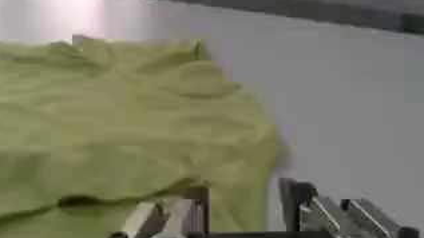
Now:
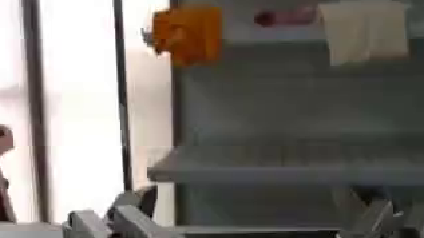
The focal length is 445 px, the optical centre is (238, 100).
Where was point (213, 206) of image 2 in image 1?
hidden
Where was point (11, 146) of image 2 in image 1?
out of view
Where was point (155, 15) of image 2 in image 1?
out of view
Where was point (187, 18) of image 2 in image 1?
out of view
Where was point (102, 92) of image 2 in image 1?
out of view
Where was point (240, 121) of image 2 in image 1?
out of view
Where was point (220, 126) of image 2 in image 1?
out of view
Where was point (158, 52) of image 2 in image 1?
out of view
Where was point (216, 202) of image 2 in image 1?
hidden
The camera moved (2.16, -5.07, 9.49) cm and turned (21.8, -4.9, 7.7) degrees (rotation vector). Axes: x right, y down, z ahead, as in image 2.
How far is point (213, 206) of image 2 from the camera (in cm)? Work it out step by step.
Same point in image 1: hidden, so can't triangulate
Estimated depth ≈ 155.8 cm
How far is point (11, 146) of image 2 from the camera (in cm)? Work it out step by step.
Same point in image 1: out of view, so can't triangulate
Estimated depth ≈ 173.6 cm
